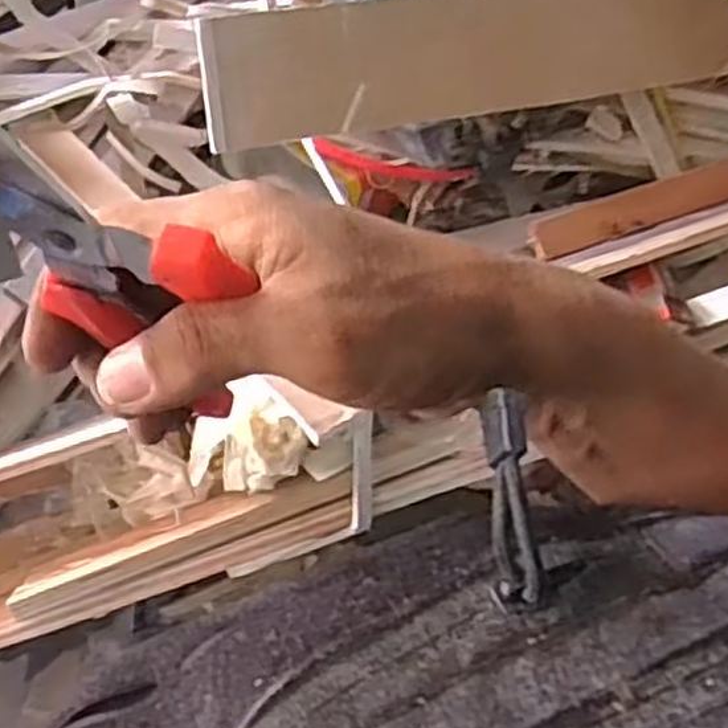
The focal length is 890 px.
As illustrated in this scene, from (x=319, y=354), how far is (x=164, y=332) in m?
0.04

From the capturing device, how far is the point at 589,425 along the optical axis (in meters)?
0.28

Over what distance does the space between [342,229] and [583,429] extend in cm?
10.2

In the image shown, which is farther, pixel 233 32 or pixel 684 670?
pixel 233 32

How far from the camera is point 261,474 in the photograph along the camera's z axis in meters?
0.67

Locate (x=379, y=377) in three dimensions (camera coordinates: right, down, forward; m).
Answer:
(0.003, 0.003, 0.228)

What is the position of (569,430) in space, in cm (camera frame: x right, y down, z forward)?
(6.0, 2.0, 28.5)

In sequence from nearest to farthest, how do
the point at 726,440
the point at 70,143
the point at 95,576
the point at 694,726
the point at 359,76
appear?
the point at 694,726
the point at 726,440
the point at 95,576
the point at 359,76
the point at 70,143

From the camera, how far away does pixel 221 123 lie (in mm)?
700

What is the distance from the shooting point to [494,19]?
0.77 metres

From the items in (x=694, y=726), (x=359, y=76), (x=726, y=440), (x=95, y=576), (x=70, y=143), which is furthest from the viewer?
(x=70, y=143)

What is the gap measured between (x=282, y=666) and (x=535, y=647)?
59 mm

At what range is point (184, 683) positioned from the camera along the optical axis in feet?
0.73

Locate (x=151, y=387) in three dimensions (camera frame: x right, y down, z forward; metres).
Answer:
(-0.056, 0.006, 0.229)

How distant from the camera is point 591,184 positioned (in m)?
0.98

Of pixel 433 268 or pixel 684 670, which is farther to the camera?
pixel 433 268

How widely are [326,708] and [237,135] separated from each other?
1.893ft

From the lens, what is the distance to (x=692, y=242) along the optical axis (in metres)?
0.77

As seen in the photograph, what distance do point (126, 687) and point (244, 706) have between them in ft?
0.12

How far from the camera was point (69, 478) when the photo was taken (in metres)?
0.78

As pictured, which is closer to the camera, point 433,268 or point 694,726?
point 694,726

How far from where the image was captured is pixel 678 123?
942 mm

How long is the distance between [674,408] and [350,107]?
0.52 meters
